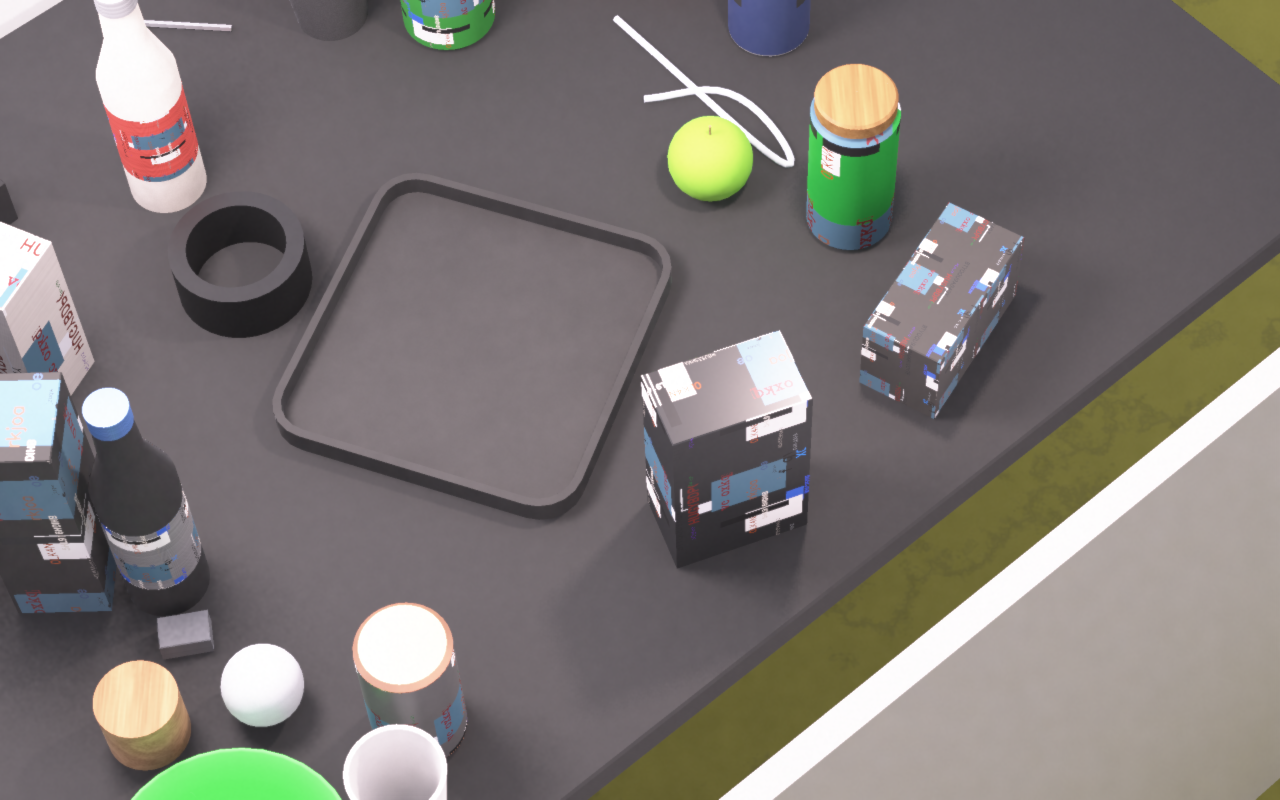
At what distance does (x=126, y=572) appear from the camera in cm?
188.4

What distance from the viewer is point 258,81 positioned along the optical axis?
86.12 inches

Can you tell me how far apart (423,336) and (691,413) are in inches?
12.45

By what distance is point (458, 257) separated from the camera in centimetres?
208.5

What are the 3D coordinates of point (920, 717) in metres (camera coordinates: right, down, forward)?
(0.171, 0.193, 1.651)

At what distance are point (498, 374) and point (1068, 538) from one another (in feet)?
1.759

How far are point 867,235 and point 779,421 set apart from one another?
0.292 meters

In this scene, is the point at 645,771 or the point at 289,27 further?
the point at 645,771

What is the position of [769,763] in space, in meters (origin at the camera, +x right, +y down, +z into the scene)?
(0.075, 0.211, 1.574)

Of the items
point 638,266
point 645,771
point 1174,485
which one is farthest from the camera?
point 645,771

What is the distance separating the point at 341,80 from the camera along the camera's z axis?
2185mm

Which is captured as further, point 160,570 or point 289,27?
point 289,27

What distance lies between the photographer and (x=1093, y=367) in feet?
6.621

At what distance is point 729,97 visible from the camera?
2.165m

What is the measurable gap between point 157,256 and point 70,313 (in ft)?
0.434

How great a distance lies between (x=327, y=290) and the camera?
2.051m

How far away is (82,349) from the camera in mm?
2020
